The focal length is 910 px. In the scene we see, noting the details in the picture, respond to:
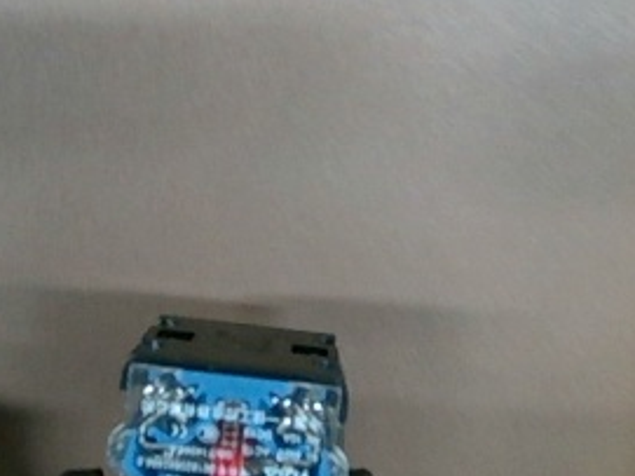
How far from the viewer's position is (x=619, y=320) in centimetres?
18.7

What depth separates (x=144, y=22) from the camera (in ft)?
0.556

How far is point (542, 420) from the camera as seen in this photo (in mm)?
193

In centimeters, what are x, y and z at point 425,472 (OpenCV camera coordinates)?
(2.2, 4.9, 19.5)

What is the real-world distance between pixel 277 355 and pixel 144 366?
0.021 metres

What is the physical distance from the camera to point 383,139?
0.177 metres

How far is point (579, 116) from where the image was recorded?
0.579 feet

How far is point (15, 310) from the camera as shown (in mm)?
184

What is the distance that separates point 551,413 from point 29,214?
0.114 meters

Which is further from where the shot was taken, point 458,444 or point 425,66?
point 458,444

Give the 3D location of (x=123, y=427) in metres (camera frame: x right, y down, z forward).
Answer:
(-0.028, 0.028, 0.133)

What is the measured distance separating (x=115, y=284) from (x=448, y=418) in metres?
0.074

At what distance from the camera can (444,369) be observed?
0.189m

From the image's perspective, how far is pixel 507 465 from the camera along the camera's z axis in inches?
7.68

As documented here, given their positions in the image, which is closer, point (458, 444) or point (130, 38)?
point (130, 38)

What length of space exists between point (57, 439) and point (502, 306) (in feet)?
0.317

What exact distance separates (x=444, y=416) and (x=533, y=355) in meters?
0.022

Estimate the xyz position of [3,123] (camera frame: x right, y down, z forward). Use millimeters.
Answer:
(-61, -23, 174)

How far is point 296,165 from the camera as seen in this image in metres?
0.178

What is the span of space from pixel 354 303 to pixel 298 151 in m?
0.033
